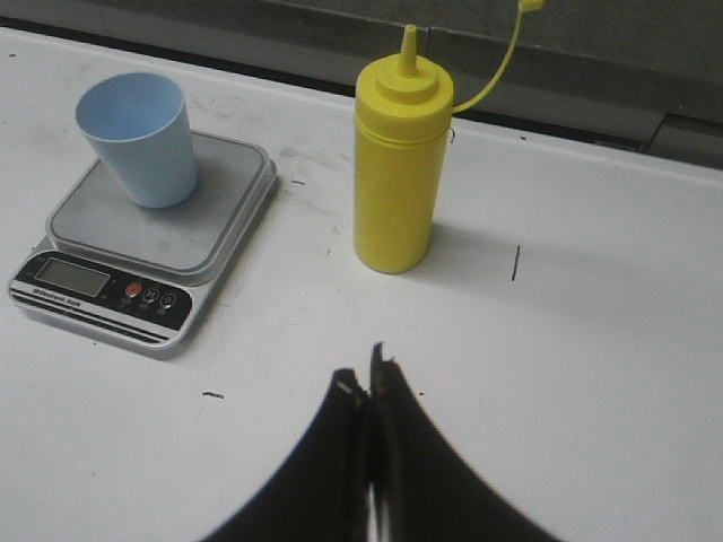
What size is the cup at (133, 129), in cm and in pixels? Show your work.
True span ≈ 9.8 cm
Opposite edges: (123, 75), (148, 207)
Apparent span = sqrt((148 - 123)^2 + (207 - 75)^2) = 134 px
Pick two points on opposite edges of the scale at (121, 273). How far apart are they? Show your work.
True span ≈ 15.0 cm
Opposite edges: (72, 187), (222, 279)
Apparent span = sqrt((222 - 72)^2 + (279 - 187)^2) = 176 px
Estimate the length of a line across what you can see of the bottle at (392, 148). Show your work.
True span ≈ 5.8 cm
Opposite edges: (354, 148), (444, 149)
Apparent span = sqrt((444 - 354)^2 + (149 - 148)^2) = 90 px
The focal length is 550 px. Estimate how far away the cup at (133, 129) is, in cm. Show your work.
Depth = focal length * true span / apparent span = 550 * 9.8 / 134 = 40.2 cm
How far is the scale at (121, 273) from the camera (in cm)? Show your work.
Depth = focal length * true span / apparent span = 550 * 15.0 / 176 = 46.9 cm
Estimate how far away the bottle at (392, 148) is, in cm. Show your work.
Depth = focal length * true span / apparent span = 550 * 5.8 / 90 = 35.4 cm
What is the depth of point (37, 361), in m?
0.409
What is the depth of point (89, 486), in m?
0.359
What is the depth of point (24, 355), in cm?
41.2
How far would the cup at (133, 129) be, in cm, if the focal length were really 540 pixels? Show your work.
Depth = focal length * true span / apparent span = 540 * 9.8 / 134 = 39.5 cm
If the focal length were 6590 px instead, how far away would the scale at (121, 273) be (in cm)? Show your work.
Depth = focal length * true span / apparent span = 6590 * 15.0 / 176 = 561.6 cm
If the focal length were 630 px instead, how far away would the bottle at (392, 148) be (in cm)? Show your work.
Depth = focal length * true span / apparent span = 630 * 5.8 / 90 = 40.6 cm
